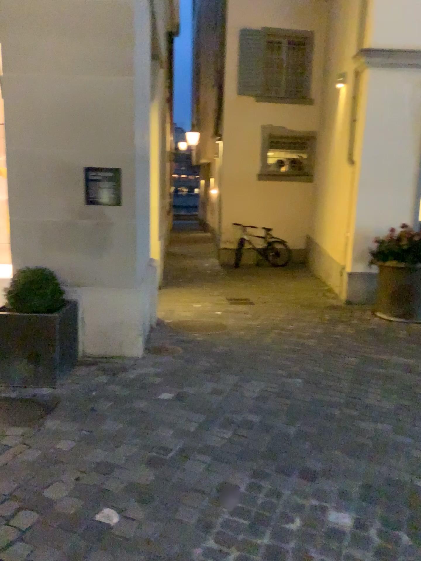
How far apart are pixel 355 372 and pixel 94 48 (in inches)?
125

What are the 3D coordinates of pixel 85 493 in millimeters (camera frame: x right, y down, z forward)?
(-543, 957, 2021)

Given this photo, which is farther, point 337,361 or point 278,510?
point 337,361

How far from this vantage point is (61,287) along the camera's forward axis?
3639 millimetres

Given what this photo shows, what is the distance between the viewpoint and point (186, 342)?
14.2 ft

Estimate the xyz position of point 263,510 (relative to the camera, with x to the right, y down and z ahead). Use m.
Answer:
(0.23, 1.01, 1.97)

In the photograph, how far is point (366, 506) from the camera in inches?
79.7

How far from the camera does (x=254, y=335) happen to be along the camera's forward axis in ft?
15.3

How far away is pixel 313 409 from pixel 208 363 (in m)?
1.04

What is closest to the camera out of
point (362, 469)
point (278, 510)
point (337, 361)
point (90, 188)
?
point (278, 510)

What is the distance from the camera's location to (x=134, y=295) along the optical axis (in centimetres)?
369

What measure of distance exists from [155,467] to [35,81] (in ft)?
9.22

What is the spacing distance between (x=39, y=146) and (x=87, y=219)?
0.64 metres

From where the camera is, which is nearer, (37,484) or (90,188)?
(37,484)

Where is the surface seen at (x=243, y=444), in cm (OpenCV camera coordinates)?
(18, 93, 252)

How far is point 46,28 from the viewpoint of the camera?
10.9ft

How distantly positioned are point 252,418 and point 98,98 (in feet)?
8.21

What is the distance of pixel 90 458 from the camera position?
7.52ft

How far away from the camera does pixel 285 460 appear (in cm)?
238

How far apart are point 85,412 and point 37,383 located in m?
0.53

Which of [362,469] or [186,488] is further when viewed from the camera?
[362,469]

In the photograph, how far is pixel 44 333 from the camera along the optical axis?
3.13m

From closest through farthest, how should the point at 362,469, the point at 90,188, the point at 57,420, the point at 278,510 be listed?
the point at 278,510, the point at 362,469, the point at 57,420, the point at 90,188
